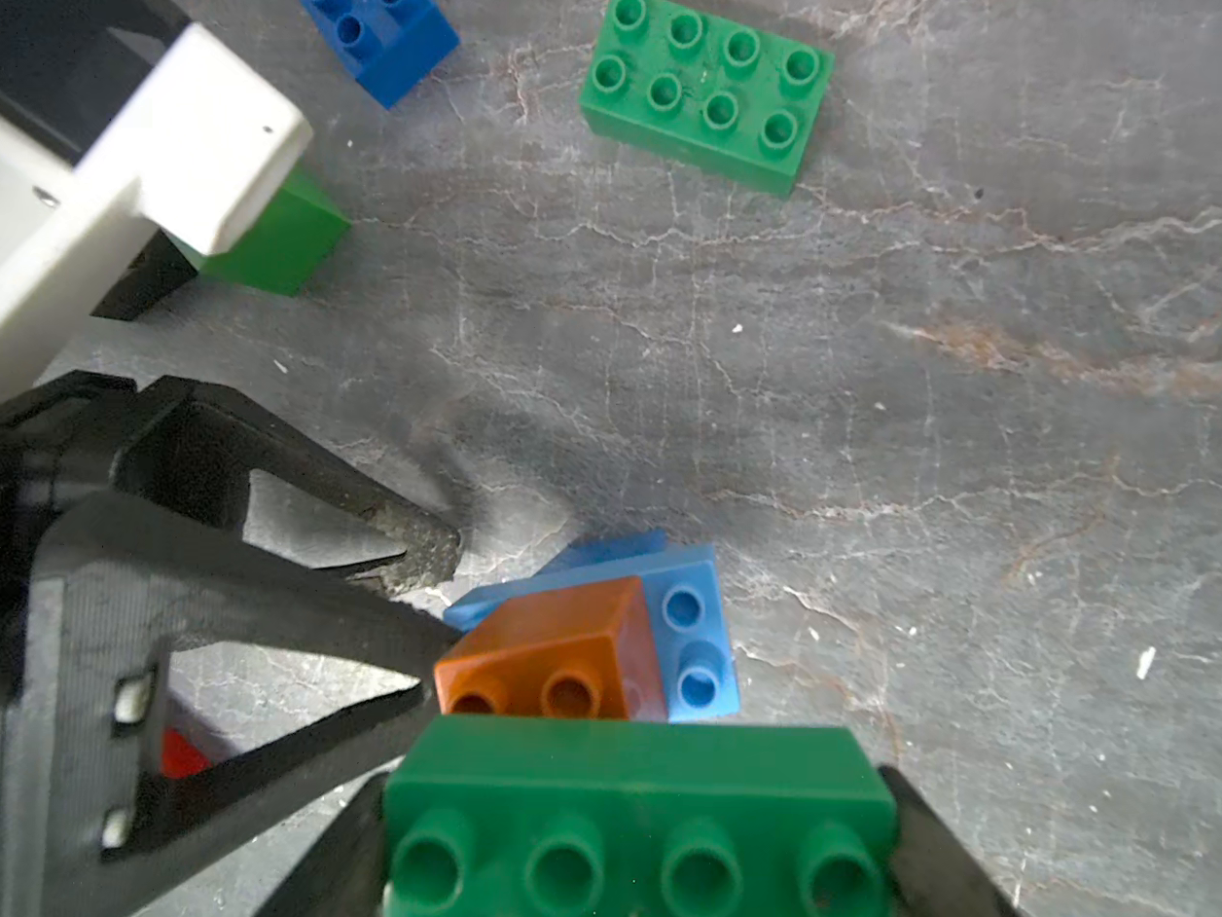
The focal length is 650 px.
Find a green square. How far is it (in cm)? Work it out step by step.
Location: (297, 231)
Endpoints: (220, 279), (334, 205)
Apparent size = sqrt((334 - 220)^2 + (279 - 205)^2) = 136 px
True size: about 3.8 cm
Depth = focal length * true size / apparent size = 650 * 3.8 / 136 = 18.2 cm
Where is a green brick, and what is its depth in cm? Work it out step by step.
Location: (680, 60)
Endpoints: (594, 55), (813, 126)
Apparent size = sqrt((813 - 594)^2 + (126 - 55)^2) = 230 px
True size: about 6.2 cm
Depth = focal length * true size / apparent size = 650 * 6.2 / 230 = 17.5 cm
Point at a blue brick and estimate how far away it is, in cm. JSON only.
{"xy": [388, 32], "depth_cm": 19.0}
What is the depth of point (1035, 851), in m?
0.189
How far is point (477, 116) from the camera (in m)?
0.207
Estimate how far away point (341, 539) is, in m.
0.217
